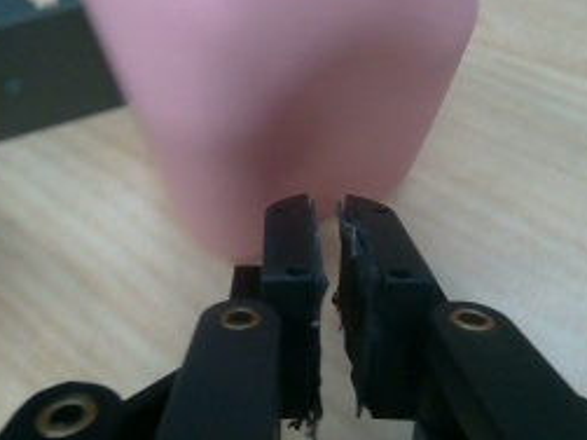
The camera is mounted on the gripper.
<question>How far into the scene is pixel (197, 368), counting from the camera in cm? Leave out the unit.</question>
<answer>6.0</answer>
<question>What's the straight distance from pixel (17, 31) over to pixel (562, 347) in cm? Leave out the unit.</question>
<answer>15.9</answer>
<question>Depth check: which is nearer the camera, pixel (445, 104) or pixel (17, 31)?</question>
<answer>pixel (17, 31)</answer>
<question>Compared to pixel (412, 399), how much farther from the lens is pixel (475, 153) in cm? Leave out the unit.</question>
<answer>7.7</answer>
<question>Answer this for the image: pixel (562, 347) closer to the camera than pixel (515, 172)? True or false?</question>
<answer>True</answer>
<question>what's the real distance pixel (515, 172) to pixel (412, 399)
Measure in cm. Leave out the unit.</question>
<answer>9.8</answer>
